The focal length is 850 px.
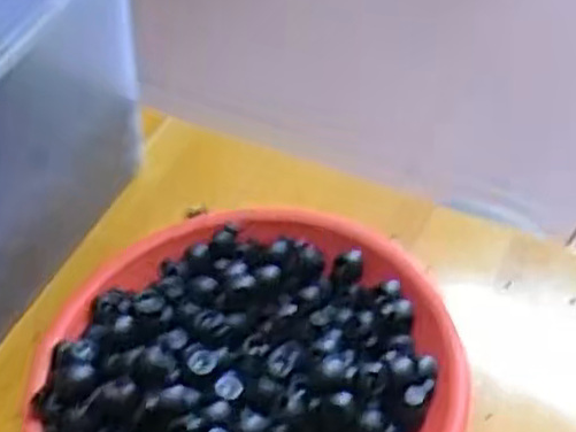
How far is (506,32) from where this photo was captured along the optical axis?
3.512 ft

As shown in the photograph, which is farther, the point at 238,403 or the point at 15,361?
the point at 15,361

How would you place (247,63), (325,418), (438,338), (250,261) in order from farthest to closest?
(247,63) > (250,261) > (438,338) > (325,418)

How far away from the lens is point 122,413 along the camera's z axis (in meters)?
0.364

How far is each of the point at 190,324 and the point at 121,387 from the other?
0.044 meters

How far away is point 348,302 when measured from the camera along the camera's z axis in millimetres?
415

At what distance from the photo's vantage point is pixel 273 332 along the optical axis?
407 mm

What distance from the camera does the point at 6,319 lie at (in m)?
0.422

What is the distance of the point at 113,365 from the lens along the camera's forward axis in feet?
1.260

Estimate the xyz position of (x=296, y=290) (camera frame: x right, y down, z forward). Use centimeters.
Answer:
(0.4, 3.6, 41.4)

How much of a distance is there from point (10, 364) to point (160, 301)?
88 millimetres

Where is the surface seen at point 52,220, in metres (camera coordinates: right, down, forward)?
(-0.117, 0.003, 0.438)

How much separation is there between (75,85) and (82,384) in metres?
0.161

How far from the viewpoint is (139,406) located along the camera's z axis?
0.363 meters

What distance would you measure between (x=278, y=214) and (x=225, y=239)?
0.030 m

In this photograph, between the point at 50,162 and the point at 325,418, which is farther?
the point at 50,162

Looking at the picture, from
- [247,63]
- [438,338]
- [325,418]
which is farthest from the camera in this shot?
[247,63]

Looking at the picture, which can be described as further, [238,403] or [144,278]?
[144,278]

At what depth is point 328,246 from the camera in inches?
17.03

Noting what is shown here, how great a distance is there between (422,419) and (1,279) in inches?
8.24

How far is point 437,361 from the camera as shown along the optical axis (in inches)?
15.00

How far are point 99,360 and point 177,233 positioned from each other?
7.6cm

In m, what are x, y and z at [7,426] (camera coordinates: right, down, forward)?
(-0.131, 0.099, 0.405)
